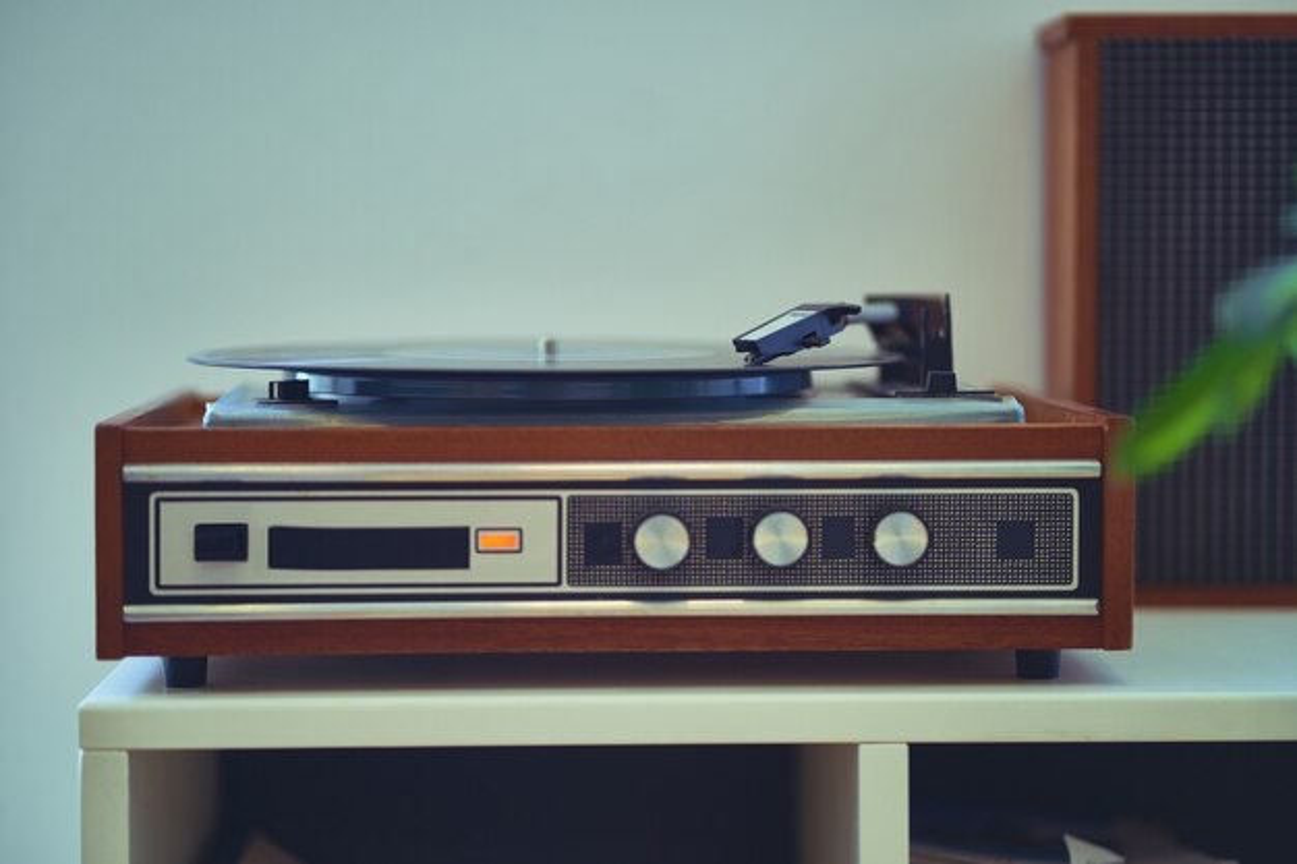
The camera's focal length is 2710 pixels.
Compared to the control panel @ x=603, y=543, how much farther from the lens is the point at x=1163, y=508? 24.7 centimeters.
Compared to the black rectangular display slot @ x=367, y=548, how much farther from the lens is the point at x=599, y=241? 32.0 centimeters.
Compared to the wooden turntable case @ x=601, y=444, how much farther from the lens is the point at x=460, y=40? 31.0 centimeters.
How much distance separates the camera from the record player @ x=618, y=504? 104.6 centimeters.
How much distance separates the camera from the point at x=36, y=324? 135.0 centimeters.
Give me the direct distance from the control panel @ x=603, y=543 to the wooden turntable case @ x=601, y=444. 3.9 centimeters.
